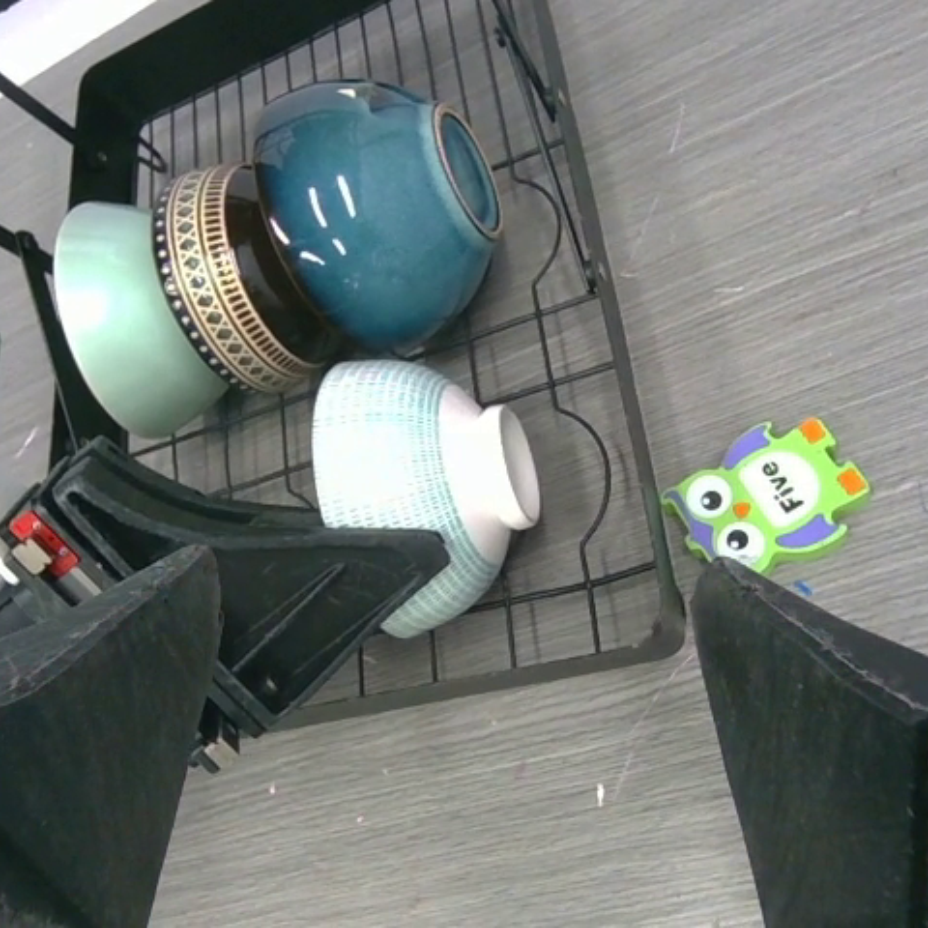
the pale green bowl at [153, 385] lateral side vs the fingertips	left
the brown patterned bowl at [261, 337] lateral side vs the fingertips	left
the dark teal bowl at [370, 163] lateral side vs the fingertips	left
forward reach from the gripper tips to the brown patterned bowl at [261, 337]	19.9 centimetres
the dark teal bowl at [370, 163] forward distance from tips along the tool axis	21.6 centimetres
